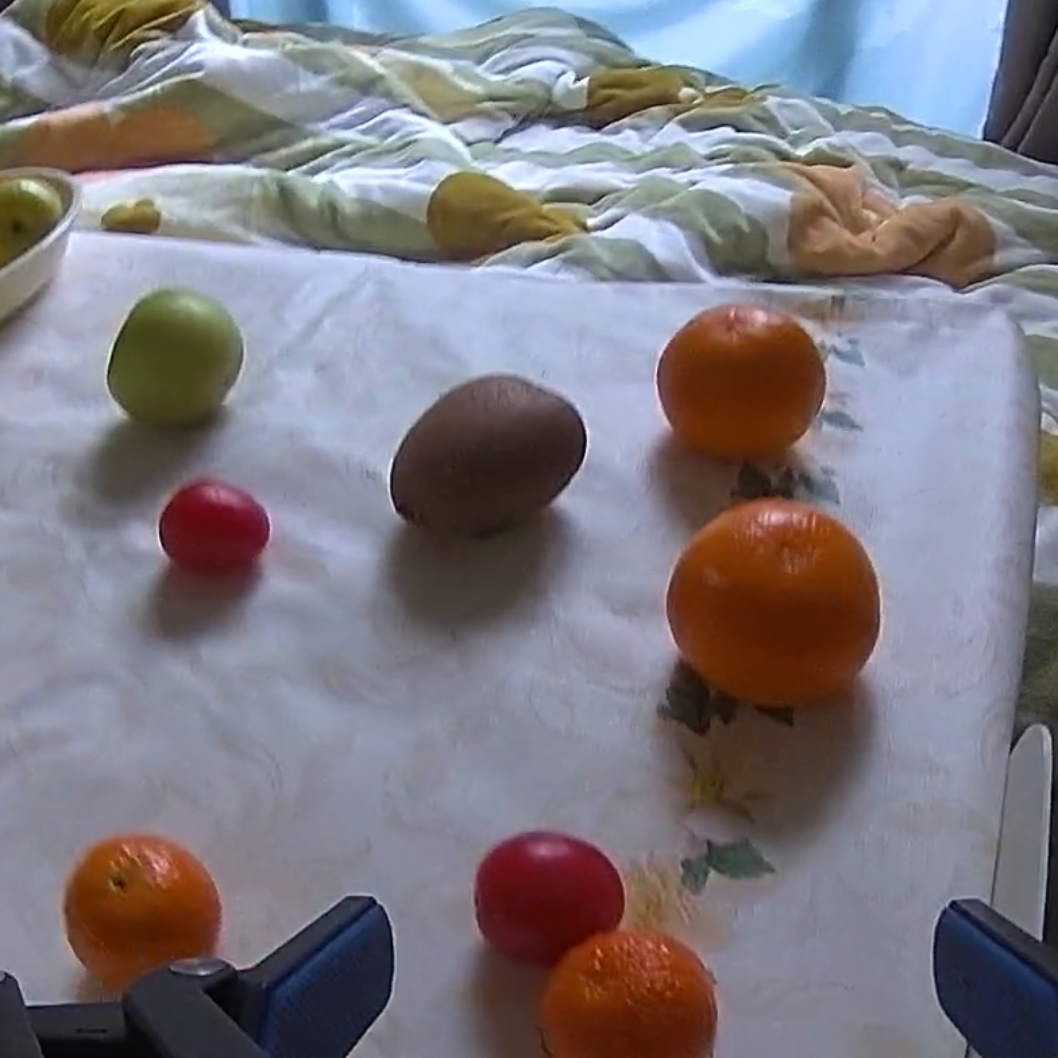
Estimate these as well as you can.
In the camera image, the loose green apple is absent from which side of the kiwi: left or right?

right

Would a gripper moving from the kiwi to the loose green apple need to go leftward in the frame?

yes

